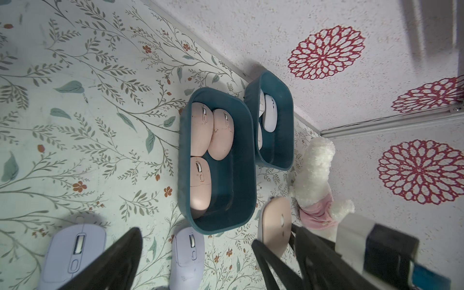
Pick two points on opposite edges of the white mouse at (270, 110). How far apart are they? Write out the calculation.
True span ~ 10.6 cm
Edge pixels: (268, 131), (272, 97)
Span in pixels = sqrt((272 - 268)**2 + (131 - 97)**2) = 34 px
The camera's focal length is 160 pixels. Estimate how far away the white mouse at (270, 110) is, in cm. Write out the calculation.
Distance from the camera = focal length * true span / span in pixels = 160 * 10.6 / 34 = 49.9 cm
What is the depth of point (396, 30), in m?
0.357
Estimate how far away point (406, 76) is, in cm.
46.0
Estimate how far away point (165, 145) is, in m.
0.310
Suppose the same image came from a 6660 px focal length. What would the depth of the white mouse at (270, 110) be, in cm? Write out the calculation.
Distance from the camera = focal length * true span / span in pixels = 6660 * 10.6 / 34 = 2076.4 cm
